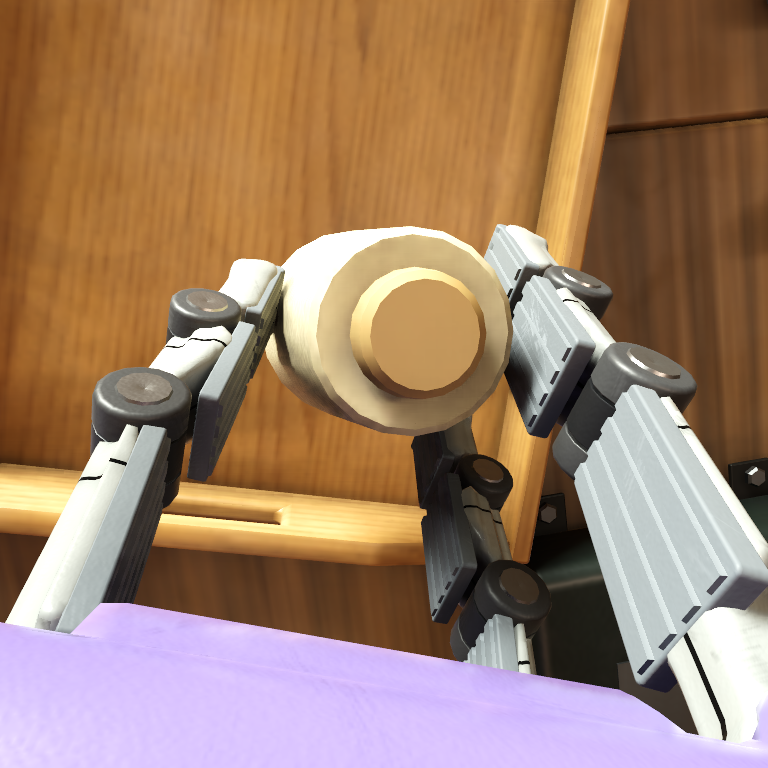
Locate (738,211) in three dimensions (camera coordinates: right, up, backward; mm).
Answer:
(187, 91, -305)

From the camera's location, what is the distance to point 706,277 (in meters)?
0.308

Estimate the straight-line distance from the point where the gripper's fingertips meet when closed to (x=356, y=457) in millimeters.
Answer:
147

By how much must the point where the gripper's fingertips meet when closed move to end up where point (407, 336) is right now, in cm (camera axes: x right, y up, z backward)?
(0.9, 0.1, 5.9)

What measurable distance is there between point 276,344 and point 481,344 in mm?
87

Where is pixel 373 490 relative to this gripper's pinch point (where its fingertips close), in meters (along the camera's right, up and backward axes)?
(0.000, -0.060, -0.143)

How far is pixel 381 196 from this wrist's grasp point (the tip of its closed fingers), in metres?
0.151

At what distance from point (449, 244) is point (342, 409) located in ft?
0.109

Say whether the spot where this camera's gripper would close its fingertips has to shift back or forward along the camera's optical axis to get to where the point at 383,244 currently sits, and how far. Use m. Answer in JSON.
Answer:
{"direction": "back", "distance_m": 0.051}

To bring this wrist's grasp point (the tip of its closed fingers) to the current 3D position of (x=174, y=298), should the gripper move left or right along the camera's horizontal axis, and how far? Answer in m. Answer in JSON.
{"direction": "left", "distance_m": 0.039}

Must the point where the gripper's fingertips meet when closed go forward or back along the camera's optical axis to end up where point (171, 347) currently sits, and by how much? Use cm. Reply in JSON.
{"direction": "back", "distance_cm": 3.0}

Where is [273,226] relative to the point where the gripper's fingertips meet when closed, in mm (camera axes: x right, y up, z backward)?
(-46, 66, -122)

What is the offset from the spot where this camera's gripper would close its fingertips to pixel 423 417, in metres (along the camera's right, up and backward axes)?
(0.012, -0.012, 0.047)

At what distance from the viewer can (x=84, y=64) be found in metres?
0.251

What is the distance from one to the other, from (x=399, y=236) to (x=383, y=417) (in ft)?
0.100

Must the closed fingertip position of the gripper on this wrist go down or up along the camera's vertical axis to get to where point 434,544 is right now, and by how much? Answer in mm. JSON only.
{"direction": "down", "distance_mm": 45}

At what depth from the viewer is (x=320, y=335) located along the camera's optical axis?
0.096 meters

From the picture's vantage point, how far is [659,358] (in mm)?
93

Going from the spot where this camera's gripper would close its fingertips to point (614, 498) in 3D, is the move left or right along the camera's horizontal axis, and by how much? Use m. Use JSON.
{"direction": "right", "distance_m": 0.037}

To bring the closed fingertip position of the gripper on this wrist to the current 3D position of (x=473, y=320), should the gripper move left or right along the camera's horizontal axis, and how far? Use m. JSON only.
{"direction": "right", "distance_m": 0.019}
